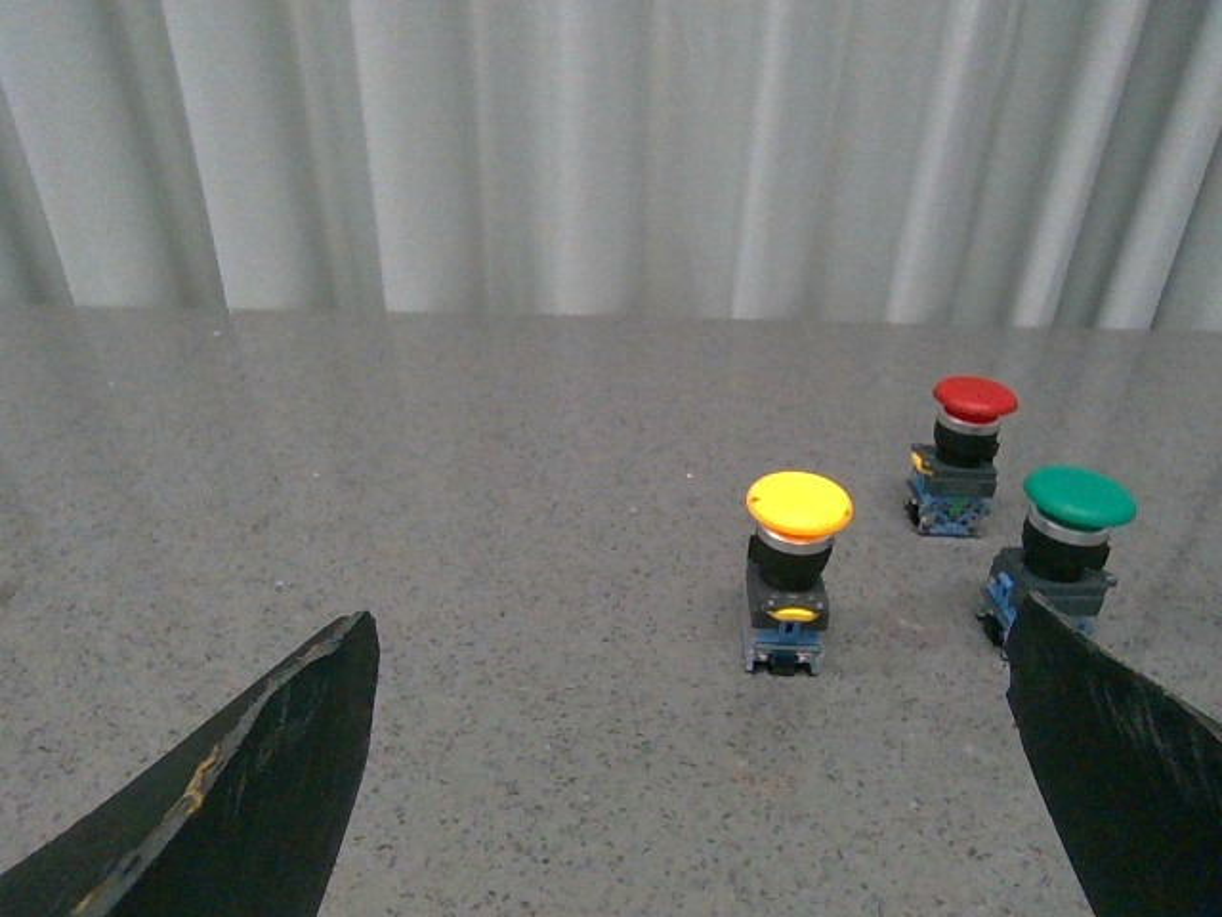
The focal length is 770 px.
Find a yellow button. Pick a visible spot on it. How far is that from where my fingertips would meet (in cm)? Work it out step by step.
Where the fingertips would meet: at (677, 630), depth: about 10.2 cm
Yellow button: at (795, 505), depth: about 27.4 cm
Forward = object depth - fingertip depth = 27.4 - 10.2 = 17.2 cm
Right of the fingertips: about 5.7 cm
Down from the fingertips: about -0.9 cm
Straight-line distance = sqrt(forward^2 + right^2 + down^2) = sqrt(17.2^2 + 5.7^2 + (-0.9)^2) = 18.1 cm
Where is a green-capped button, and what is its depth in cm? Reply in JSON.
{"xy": [1079, 497], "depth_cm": 28.4}
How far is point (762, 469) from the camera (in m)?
0.446
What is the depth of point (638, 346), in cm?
62.5
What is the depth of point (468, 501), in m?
0.413
